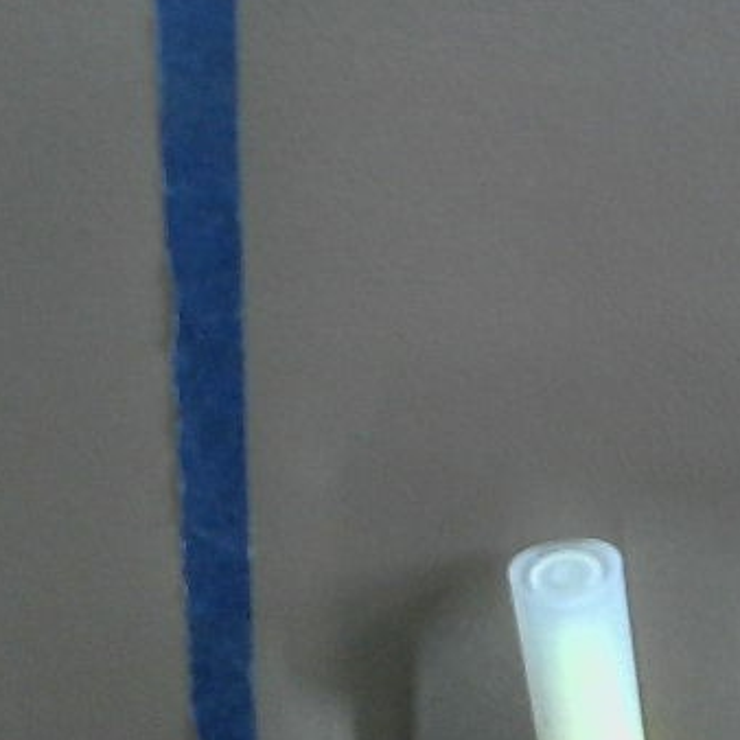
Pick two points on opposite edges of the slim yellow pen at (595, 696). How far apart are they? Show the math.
Real span ≈ 1.5 cm
Edge pixels: (532, 705), (639, 691)
Span in the image = sqrt((639 - 532)^2 + (705 - 691)^2) = 108 px
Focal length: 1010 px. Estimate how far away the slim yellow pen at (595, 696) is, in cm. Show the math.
Depth = focal length * real span / span in the image = 1010 * 1.5 / 108 = 14.0 cm
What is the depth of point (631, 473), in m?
0.140
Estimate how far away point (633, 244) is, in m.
0.130
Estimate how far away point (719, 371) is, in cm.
13.5
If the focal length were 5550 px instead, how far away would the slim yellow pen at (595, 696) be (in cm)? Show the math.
Depth = focal length * real span / span in the image = 5550 * 1.5 / 108 = 77.1 cm
